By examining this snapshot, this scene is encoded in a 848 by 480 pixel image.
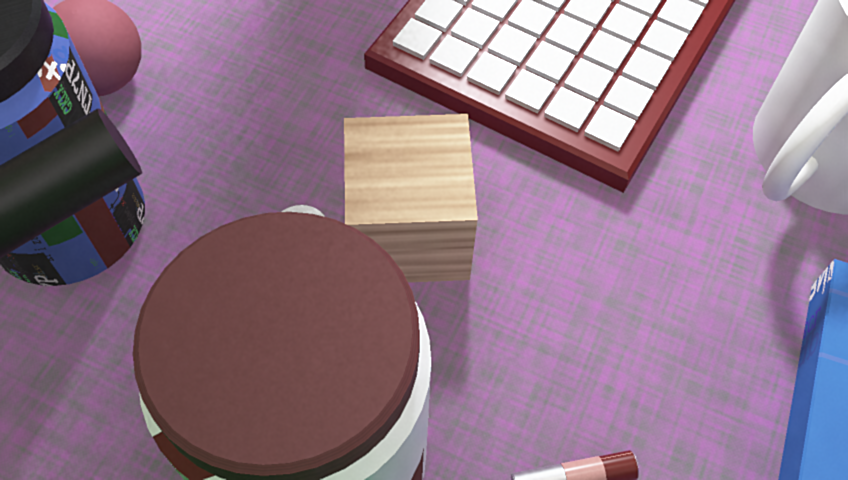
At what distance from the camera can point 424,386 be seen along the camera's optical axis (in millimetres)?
244

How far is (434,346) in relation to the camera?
352 millimetres

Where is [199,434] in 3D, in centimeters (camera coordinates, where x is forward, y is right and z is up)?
(21.7, -5.4, -4.6)

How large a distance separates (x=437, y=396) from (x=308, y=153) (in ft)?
0.405

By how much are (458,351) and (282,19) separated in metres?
0.188

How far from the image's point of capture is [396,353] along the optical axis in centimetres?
22.8

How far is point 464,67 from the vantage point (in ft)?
1.309

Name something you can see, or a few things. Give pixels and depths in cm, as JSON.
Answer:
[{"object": "block", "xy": [413, 191], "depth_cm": 33.1}, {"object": "jar", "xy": [285, 356], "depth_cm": 22.8}]

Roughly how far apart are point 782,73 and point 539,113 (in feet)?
0.328

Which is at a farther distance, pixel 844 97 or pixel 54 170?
pixel 844 97

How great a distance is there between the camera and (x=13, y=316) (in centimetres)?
35.6

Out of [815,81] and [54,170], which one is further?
[815,81]

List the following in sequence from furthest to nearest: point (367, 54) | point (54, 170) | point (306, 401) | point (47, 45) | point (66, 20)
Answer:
point (367, 54) → point (66, 20) → point (47, 45) → point (54, 170) → point (306, 401)

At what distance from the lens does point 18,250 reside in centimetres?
33.1

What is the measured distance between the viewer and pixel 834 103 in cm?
31.4

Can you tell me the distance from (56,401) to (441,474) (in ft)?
0.477

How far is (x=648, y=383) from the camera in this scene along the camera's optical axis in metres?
0.346

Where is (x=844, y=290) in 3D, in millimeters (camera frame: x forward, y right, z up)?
(339, 157, -19)
